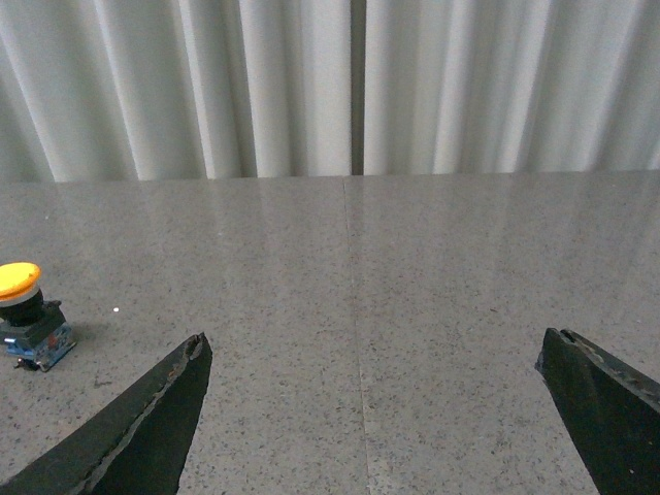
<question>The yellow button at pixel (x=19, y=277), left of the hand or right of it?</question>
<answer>It's left for the yellow button at pixel (x=19, y=277).</answer>
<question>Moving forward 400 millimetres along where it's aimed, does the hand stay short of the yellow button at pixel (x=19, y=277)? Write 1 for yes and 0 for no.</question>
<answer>0</answer>
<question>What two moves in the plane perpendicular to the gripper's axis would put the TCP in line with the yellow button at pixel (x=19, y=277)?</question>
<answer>It's 228 millimetres left and 90 millimetres down.</answer>
